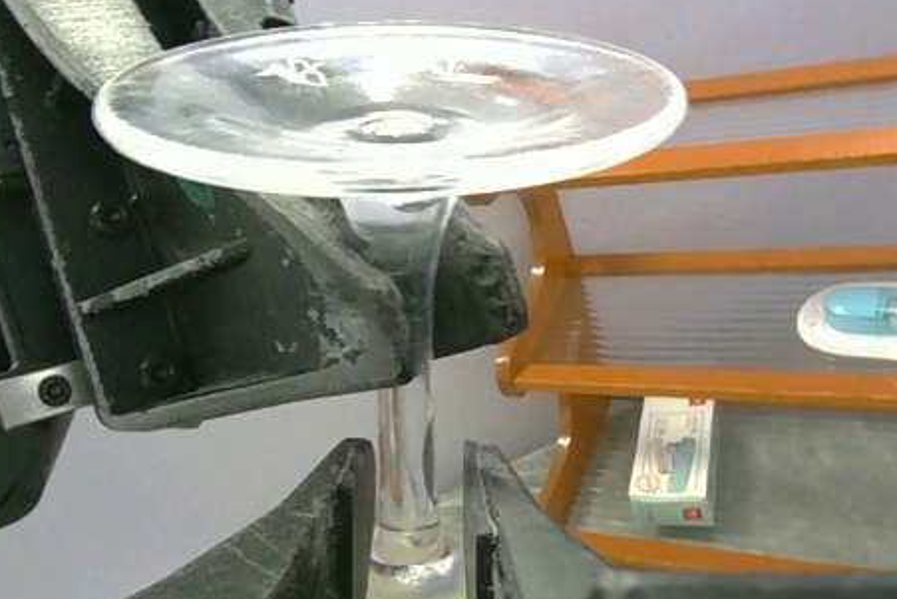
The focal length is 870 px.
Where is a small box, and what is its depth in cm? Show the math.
Position in the image: (675, 432)
Opposite edges: (633, 462), (711, 462)
Size in the image = 711 − 633 = 78 px
True size ≈ 5.6 cm
Distance from the camera = focal length × true size / size in the image = 870 × 5.6 / 78 = 62.5 cm
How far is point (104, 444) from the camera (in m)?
0.676
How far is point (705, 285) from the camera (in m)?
0.624
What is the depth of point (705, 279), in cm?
62.7
